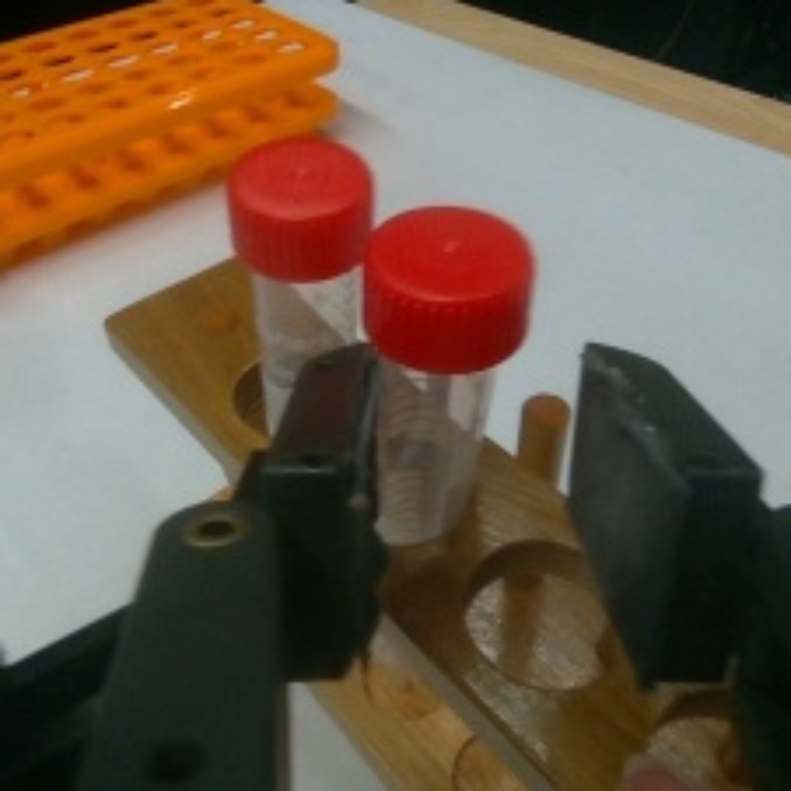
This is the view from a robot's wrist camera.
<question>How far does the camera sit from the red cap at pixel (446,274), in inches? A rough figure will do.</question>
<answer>3 in</answer>
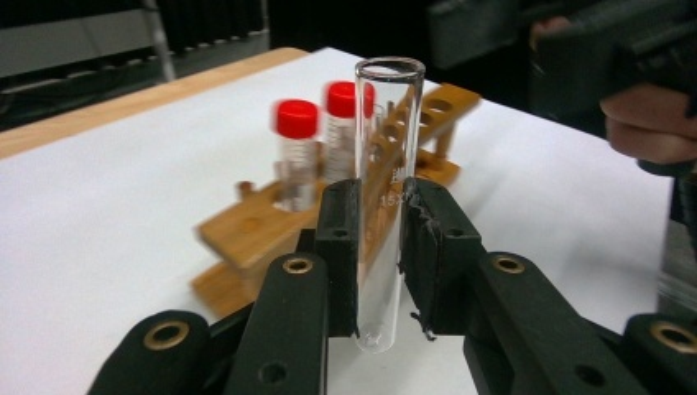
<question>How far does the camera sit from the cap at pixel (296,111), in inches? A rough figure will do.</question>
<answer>6 in</answer>
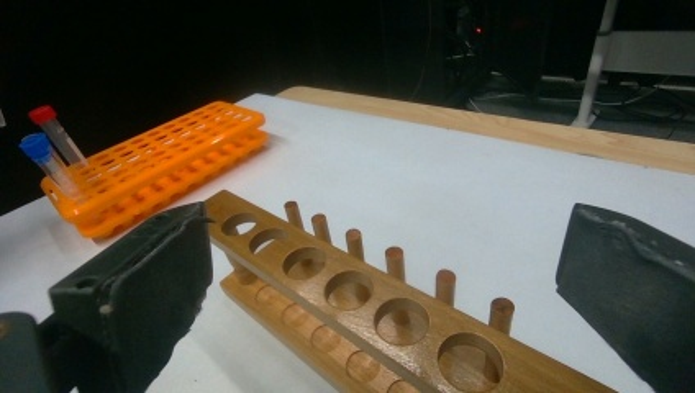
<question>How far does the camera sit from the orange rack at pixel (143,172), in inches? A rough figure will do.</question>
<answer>15 in</answer>
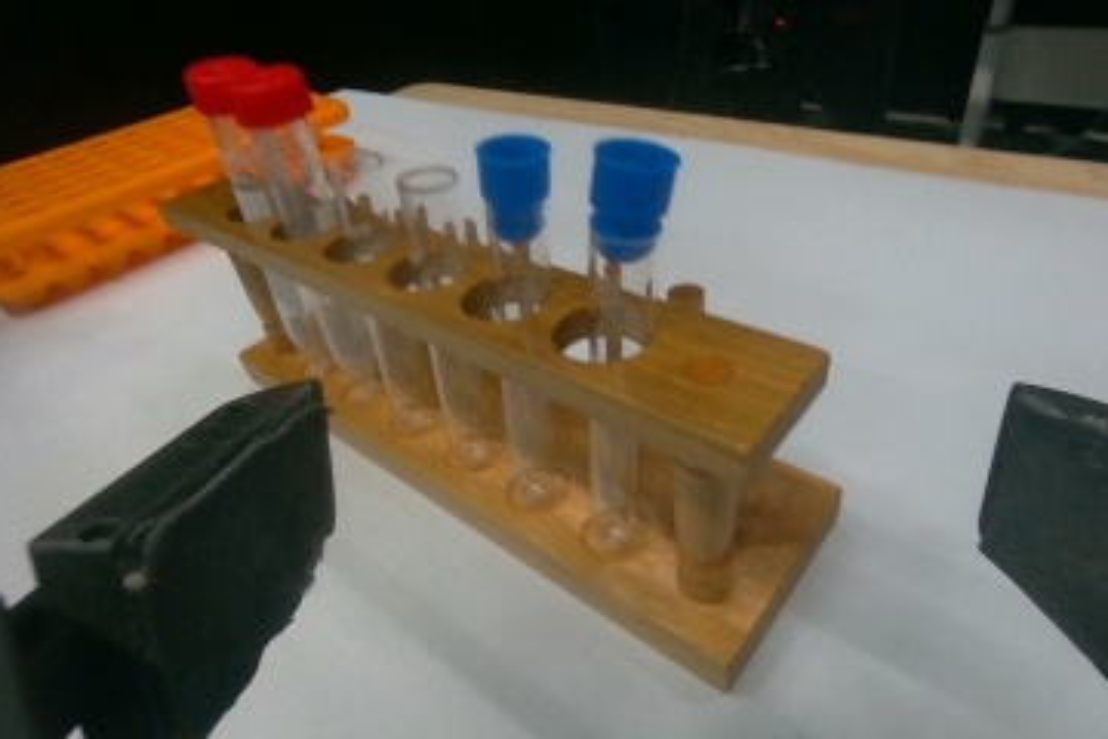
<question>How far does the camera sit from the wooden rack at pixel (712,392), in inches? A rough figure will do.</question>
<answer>5 in</answer>
